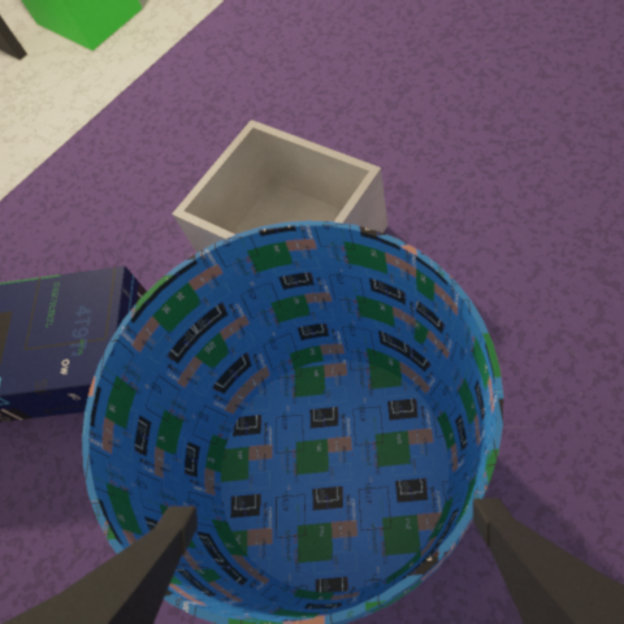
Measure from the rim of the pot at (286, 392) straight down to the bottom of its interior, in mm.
147 millimetres
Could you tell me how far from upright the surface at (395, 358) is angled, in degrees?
16°
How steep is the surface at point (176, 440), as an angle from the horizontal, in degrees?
80°
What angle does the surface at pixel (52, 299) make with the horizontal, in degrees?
0°
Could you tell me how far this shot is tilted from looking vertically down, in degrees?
30°
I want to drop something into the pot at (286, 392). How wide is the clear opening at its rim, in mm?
202 millimetres
